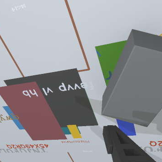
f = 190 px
the block at [146, 77] camera distance (cm): 12.2
true distance the block at [146, 77] to pixel [122, 115] (cm): 3.9
pixel [33, 90] or pixel [85, 140] in front: pixel [33, 90]
